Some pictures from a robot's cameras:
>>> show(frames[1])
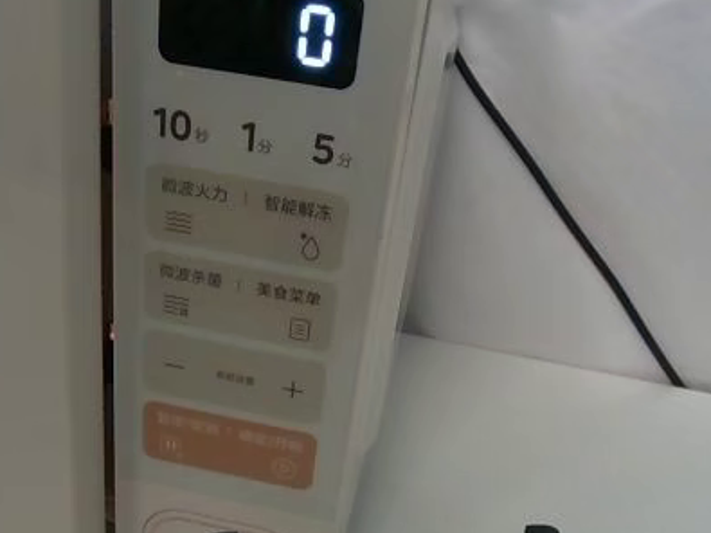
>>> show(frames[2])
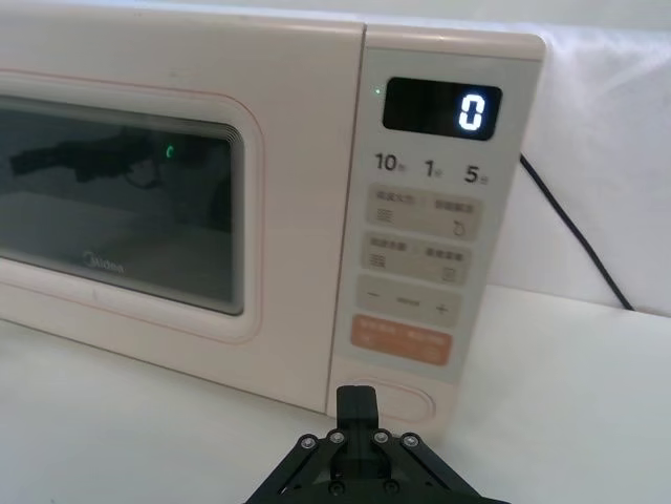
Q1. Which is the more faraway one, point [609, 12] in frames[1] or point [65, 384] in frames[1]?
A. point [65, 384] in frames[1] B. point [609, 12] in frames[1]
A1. B. point [609, 12] in frames[1]

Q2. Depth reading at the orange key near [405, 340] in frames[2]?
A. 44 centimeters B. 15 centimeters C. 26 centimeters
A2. C. 26 centimeters

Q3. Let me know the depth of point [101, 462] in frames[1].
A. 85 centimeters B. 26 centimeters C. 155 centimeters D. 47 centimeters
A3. B. 26 centimeters

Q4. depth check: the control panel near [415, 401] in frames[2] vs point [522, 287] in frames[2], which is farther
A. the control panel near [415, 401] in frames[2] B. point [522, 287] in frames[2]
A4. B. point [522, 287] in frames[2]

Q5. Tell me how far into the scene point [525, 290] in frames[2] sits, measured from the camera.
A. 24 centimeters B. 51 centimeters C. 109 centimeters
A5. B. 51 centimeters

